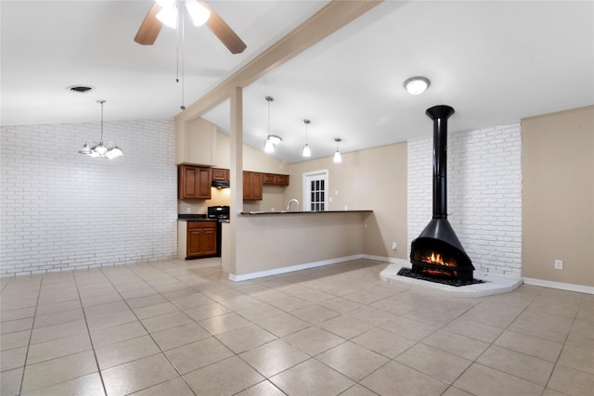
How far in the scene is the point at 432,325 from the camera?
264 centimetres

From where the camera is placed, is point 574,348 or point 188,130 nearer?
point 574,348

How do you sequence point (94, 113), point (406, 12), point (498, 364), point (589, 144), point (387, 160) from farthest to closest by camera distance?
1. point (387, 160)
2. point (94, 113)
3. point (589, 144)
4. point (406, 12)
5. point (498, 364)

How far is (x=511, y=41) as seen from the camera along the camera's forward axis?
288 cm

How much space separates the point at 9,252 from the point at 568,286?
8240 millimetres

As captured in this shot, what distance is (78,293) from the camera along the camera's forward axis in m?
3.69

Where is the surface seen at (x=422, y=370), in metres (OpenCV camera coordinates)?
(0.85, 1.16, 1.92)

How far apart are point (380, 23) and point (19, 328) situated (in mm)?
4540

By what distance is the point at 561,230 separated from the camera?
3.82 meters

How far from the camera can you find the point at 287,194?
26.9 feet

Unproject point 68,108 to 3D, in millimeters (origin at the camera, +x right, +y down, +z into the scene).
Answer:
(-3498, -1362, 4363)

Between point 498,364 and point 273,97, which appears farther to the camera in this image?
point 273,97

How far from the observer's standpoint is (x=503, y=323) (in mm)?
2715

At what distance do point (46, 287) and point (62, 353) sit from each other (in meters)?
2.46

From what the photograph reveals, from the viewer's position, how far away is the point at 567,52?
115 inches

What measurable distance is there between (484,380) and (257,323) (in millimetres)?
1802

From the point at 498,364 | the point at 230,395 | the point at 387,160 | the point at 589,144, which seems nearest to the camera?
the point at 230,395

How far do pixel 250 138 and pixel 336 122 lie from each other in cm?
253

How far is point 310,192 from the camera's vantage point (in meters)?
7.64

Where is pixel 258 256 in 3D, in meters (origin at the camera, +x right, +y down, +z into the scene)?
(-0.60, 0.91, 4.45)

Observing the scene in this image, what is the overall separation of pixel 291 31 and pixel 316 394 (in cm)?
353

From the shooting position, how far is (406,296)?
3.52 meters

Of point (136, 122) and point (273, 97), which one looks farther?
point (136, 122)
